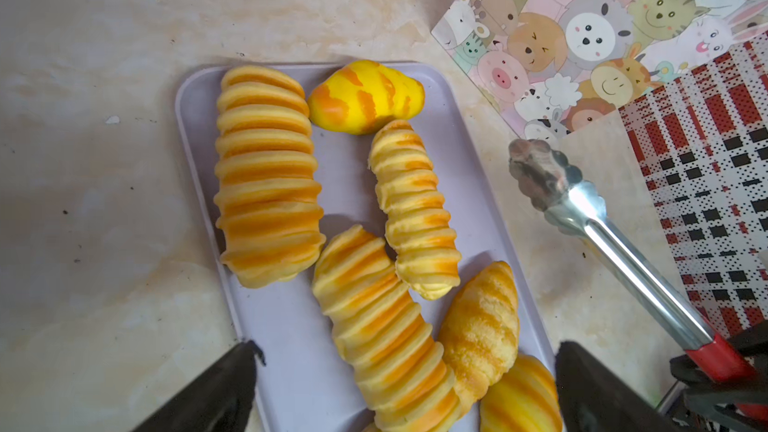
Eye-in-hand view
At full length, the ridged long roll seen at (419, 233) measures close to 13.7 centimeters.
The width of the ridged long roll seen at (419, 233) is 5.0 centimeters.
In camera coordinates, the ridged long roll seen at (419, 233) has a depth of 23.6 centimeters.
